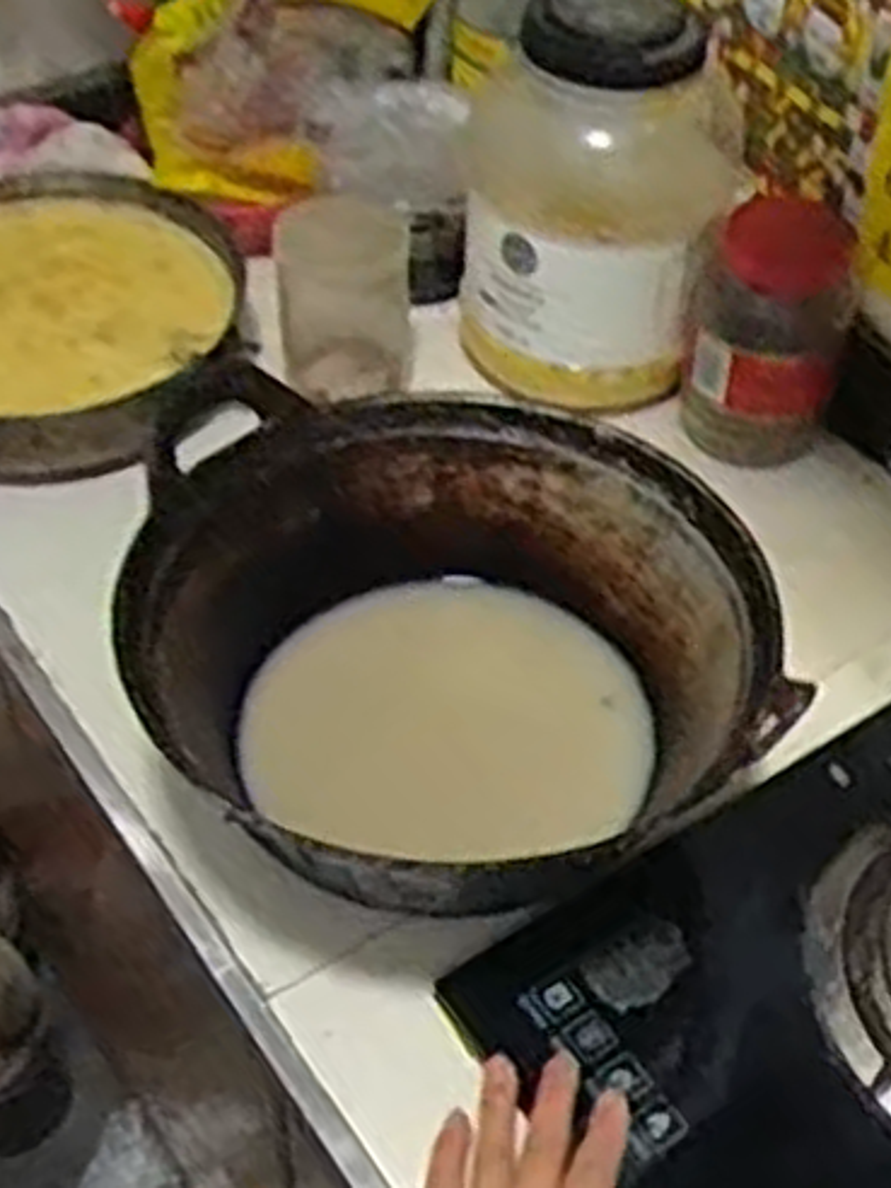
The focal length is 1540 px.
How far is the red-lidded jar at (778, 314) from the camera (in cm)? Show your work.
Opposite edges: (801, 196), (734, 466)
Physical size ~ 17.5 cm
Size in the image = sqrt((801 - 734)**2 + (466 - 196)**2) = 278 px
Depth = focal length * physical size / size in the image = 1540 * 17.5 / 278 = 96.9 cm
